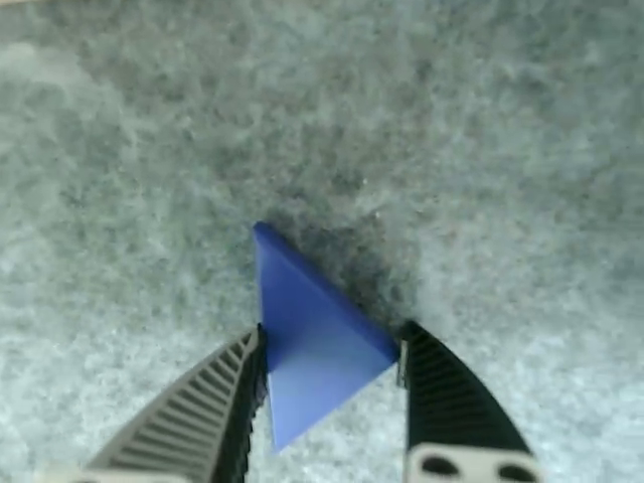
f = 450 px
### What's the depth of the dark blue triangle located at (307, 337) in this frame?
Approximately 11 centimeters.

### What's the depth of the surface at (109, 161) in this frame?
I'd estimate 11 centimeters.

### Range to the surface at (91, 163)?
11 centimeters, roughly.

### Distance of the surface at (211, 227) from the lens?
Somewhere near 12 centimeters.

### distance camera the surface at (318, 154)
It's about 11 centimeters away.

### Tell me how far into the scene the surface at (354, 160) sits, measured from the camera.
The depth is 11 centimeters.

